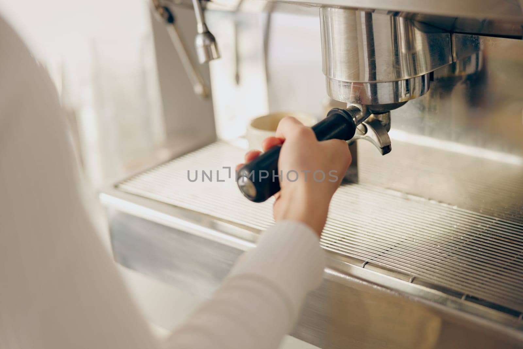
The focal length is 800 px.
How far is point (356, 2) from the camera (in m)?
0.676
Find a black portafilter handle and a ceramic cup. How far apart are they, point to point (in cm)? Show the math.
Black portafilter handle: pixel (266, 163), depth ≈ 67.3 cm
Ceramic cup: pixel (271, 125), depth ≈ 101.8 cm
Gap in the image plane ≈ 5.3 cm
Depth gap = 101.8 − 67.3 = 34.5 cm
Straight-line distance = √(gap in the image plane² + depth gap²) = √(5.3² + 34.5²) = 34.9 cm
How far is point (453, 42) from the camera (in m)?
0.778
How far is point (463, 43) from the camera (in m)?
0.786
